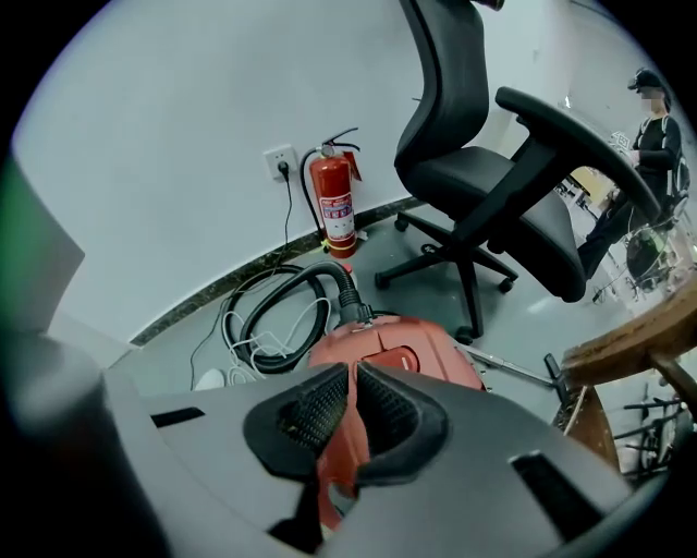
1. How far is the red fire extinguisher near (335, 202) located from the spot at pixel (473, 178)? Report lengths in centimeters.
approx. 40.6 cm
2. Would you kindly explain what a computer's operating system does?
It manages the computer's hardware and lets other programs run.
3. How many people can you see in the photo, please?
One person
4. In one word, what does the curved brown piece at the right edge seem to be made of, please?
Wood
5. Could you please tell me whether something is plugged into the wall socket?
Yes, a black plug is in the wall socket.
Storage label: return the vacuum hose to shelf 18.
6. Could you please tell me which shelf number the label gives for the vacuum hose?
Shelf 18
7. Depth reading at the spot at pixel (473, 178)? Report lengths in centimeters.
approx. 26.0 cm
